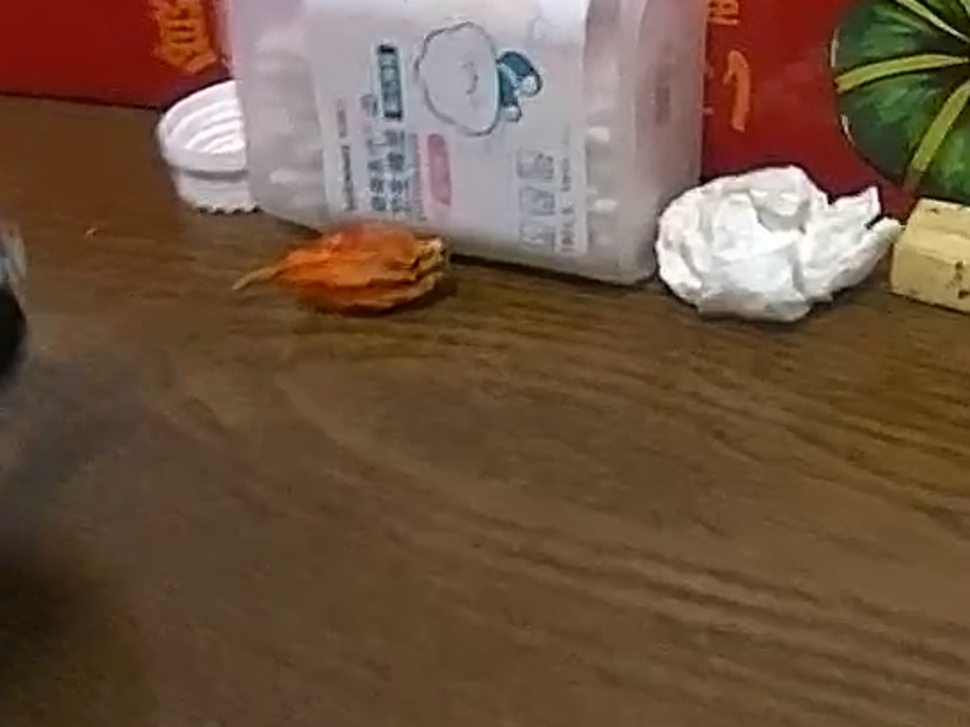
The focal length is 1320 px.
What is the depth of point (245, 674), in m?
0.18
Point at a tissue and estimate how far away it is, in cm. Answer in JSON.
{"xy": [763, 243], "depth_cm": 23.5}
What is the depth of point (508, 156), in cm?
23.2
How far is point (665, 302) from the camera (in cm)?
24.7
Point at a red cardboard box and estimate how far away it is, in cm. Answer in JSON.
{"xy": [860, 11], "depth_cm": 24.2}
